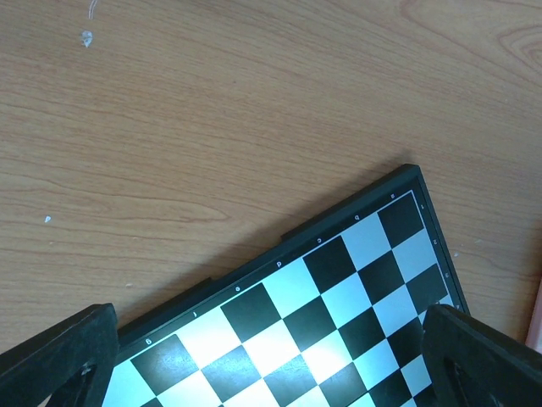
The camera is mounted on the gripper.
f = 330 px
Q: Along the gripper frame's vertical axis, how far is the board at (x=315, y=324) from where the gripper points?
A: down 103 mm
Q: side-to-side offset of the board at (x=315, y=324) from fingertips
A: right 32 mm
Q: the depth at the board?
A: 233 mm
